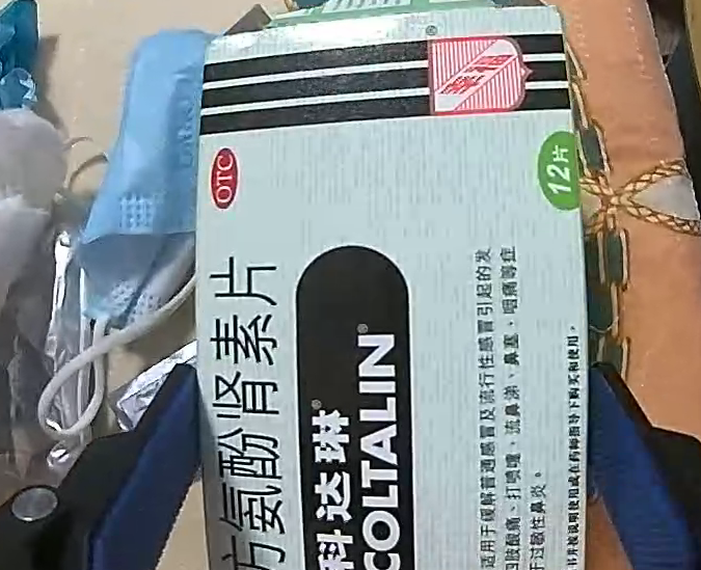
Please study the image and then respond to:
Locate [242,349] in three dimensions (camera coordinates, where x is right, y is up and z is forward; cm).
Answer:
(-1.9, -1.2, 11.3)

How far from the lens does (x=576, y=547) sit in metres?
0.098

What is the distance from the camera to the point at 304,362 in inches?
4.36

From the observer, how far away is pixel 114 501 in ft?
0.265

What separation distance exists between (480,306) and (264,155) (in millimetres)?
48

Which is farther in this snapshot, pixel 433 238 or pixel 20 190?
pixel 20 190

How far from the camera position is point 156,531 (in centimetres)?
9.1

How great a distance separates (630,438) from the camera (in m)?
0.092

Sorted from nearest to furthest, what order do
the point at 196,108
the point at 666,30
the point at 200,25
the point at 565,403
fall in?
the point at 565,403, the point at 196,108, the point at 200,25, the point at 666,30

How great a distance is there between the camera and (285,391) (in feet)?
0.364

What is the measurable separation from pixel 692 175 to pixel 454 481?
13.4cm

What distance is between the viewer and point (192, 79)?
0.534ft

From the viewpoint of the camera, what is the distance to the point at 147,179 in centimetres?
16.5

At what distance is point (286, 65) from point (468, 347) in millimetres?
62

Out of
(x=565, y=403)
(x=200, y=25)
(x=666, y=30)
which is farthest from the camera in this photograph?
(x=666, y=30)

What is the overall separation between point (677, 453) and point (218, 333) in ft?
0.263

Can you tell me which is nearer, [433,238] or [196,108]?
[433,238]

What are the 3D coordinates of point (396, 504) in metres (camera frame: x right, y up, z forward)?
(0.007, -0.038, 0.105)

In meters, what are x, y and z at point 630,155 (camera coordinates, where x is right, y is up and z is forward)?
(0.079, 0.036, 0.165)

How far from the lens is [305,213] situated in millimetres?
113

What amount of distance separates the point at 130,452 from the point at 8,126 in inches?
4.99

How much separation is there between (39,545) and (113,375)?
120mm
